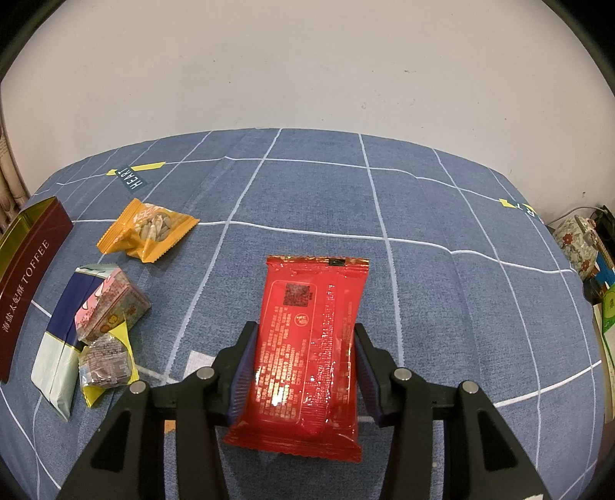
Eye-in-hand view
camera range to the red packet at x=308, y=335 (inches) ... 4.2
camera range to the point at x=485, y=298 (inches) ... 5.5
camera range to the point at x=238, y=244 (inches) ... 6.7
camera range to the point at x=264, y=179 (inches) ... 9.1
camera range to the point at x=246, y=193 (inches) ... 8.4
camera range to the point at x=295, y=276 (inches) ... 5.2
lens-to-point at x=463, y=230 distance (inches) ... 7.5
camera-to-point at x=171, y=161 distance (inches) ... 11.0
